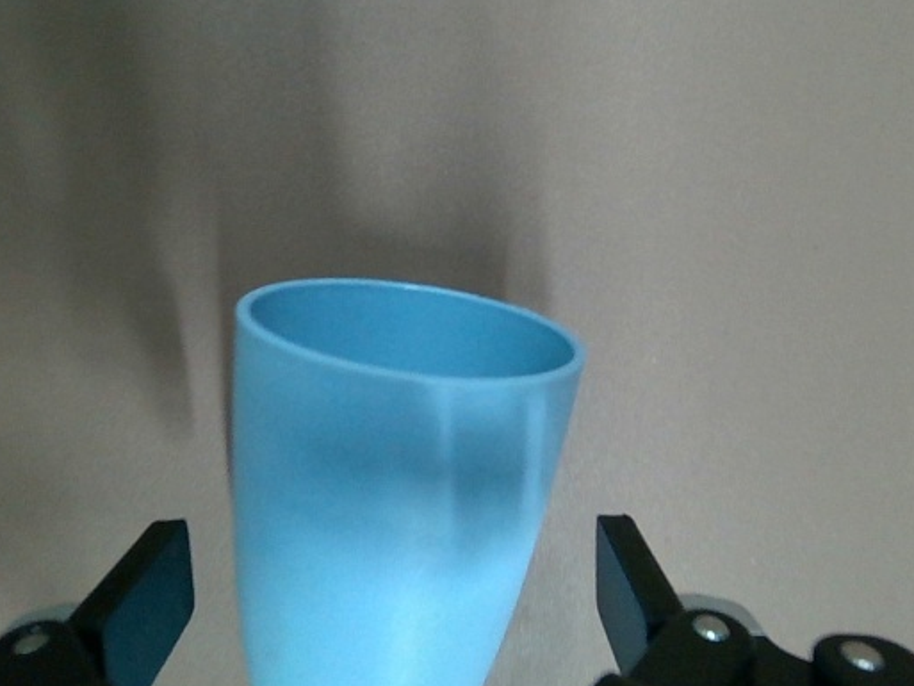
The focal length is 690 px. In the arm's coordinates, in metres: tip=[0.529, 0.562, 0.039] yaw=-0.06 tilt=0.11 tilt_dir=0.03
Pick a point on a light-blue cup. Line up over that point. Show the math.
Light-blue cup: at (403, 410)
Spot straight below the gripper: (395, 531)
Error right in the picture: about 0.001 m
Error up in the picture: about 0.040 m
Picture right, in the arm's axes = (cos(yaw), sin(yaw)) = (cos(-0.06), sin(-0.06)) = (0.998, -0.060)
Picture up, in the arm's axes = (-sin(yaw), cos(yaw)) = (0.060, 0.998)
Move = error right * picture right + error up * picture up = 0.001 * (0.998, -0.060) + 0.040 * (0.060, 0.998) = (0.003, 0.040) m
Goal = tip + move = (0.529, 0.562) + (0.003, 0.040) = (0.532, 0.602) m
Length of the move = sqrt(0.003^2 + 0.040^2) = 0.040 m
Lined up before the move (within 0.02 m)? 0.040 >= 0.02, so no
